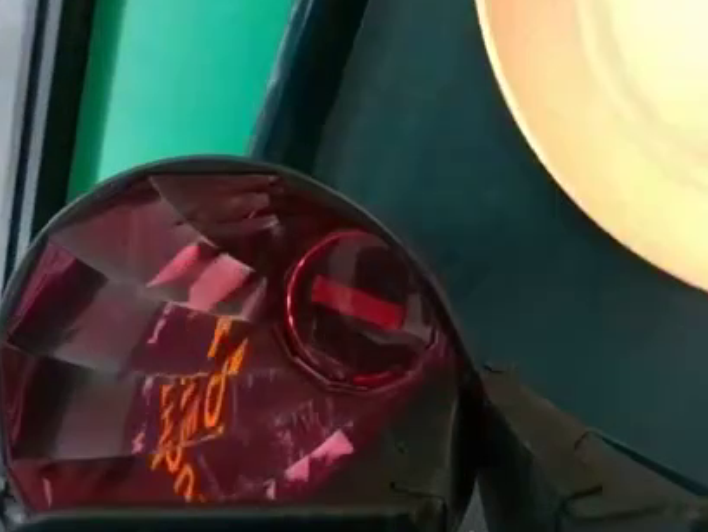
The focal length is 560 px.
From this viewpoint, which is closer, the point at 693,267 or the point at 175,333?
the point at 175,333

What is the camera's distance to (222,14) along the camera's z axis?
0.958 ft

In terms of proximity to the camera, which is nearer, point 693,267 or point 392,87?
point 693,267

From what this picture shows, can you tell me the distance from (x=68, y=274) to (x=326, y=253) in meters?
0.062

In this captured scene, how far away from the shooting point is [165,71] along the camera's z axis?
0.306 meters

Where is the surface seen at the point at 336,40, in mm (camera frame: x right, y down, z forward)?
(-8, -108, 274)

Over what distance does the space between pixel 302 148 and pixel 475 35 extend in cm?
9.7

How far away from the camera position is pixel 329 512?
35 millimetres

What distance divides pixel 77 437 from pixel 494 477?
10.4cm

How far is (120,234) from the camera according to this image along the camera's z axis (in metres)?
0.142

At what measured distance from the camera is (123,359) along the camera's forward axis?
0.146m

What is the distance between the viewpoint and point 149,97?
1.018ft

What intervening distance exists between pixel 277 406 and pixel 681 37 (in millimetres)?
210

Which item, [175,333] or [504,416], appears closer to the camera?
[504,416]

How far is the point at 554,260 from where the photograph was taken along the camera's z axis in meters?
0.243

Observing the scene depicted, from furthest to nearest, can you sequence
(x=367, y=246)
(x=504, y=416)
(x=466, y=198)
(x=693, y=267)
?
(x=466, y=198) > (x=693, y=267) > (x=367, y=246) > (x=504, y=416)

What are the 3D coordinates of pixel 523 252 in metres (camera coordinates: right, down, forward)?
(0.077, -0.006, 0.248)

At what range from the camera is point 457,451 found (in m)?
0.077

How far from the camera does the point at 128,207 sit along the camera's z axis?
5.51 inches

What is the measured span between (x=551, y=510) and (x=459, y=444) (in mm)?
23

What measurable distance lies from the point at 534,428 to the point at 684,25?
0.704 ft

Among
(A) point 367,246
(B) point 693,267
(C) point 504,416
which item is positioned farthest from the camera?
(B) point 693,267

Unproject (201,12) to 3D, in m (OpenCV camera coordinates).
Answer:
(-0.076, -0.128, 0.296)
